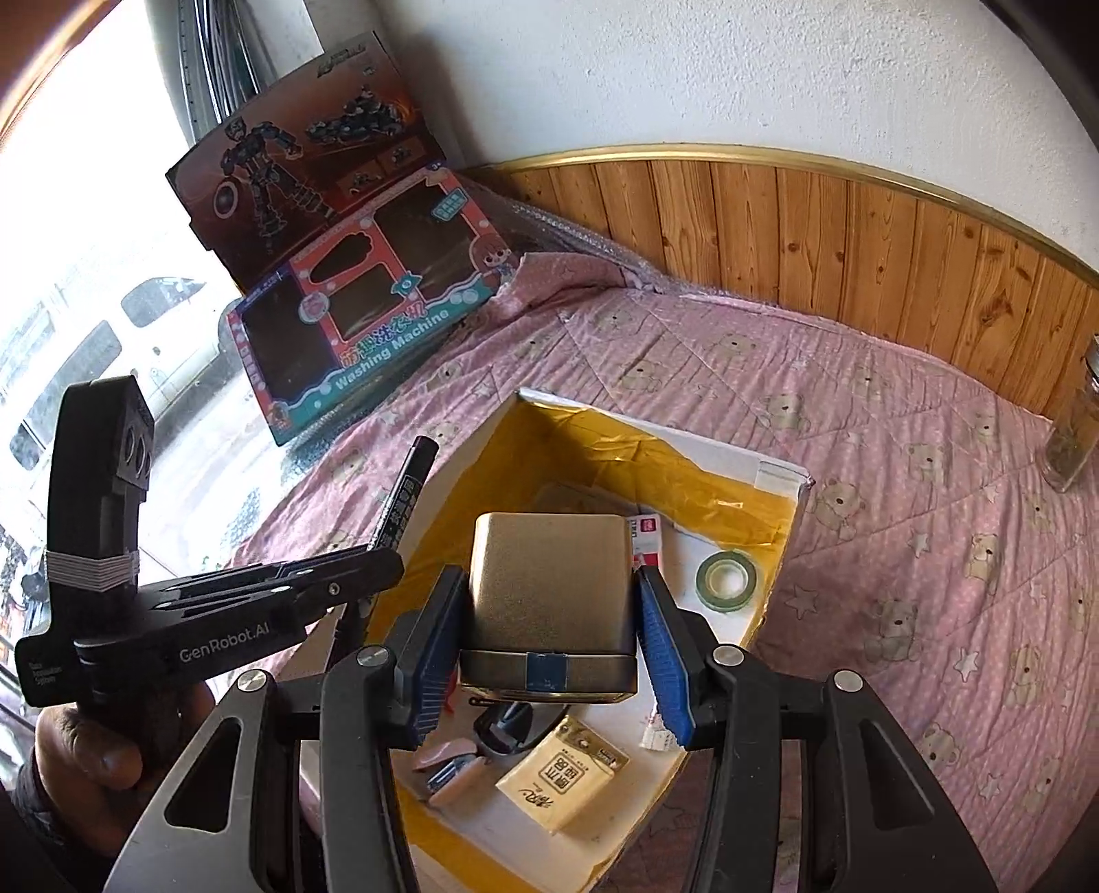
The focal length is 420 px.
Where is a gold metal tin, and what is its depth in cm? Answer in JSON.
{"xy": [550, 584], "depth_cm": 11.0}
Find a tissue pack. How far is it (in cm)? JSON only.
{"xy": [560, 773], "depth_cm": 21.9}
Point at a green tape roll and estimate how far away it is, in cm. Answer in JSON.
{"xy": [727, 575], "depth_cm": 30.2}
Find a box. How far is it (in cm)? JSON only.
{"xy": [777, 475], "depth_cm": 22.4}
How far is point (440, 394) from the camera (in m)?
0.546
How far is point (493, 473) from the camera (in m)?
0.333
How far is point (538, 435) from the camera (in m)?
0.355
